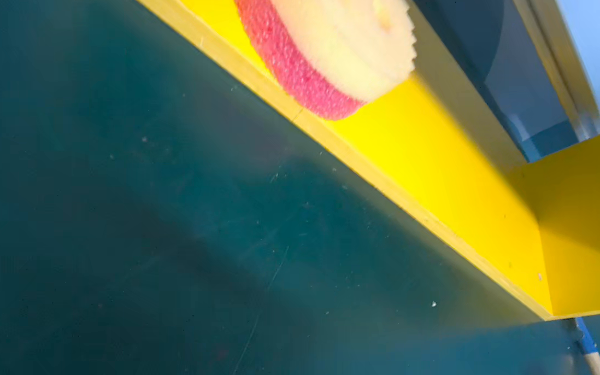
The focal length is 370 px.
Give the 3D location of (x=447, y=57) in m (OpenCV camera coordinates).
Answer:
(0.142, -0.111, 0.391)

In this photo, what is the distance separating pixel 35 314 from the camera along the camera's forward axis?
9.9 cm

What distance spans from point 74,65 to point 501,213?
37.0cm

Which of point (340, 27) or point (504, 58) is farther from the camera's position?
point (504, 58)

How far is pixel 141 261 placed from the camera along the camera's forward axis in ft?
0.409

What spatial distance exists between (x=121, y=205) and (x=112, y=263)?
2.0 centimetres

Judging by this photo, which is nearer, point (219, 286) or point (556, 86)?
point (219, 286)

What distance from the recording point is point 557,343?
0.423 metres

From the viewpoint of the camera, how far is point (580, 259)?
15.91 inches

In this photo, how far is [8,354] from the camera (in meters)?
0.091

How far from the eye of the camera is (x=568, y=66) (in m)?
0.450

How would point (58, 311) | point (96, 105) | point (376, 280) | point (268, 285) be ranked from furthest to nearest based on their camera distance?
point (376, 280), point (268, 285), point (96, 105), point (58, 311)

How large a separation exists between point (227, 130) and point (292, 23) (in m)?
0.052

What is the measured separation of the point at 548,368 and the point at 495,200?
0.184 metres

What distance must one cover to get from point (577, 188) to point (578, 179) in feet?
0.038

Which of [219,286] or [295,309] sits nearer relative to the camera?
[219,286]

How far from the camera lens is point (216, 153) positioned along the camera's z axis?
6.53 inches

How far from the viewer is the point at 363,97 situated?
19.8 centimetres

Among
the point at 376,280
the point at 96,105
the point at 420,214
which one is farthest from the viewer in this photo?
the point at 420,214

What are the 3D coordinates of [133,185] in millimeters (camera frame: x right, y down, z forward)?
(-61, 0, 134)

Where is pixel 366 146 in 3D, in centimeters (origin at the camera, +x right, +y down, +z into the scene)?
(4.0, -2.0, 23.5)

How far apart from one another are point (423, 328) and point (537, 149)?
18.61 inches

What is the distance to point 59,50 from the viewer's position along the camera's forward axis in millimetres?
135
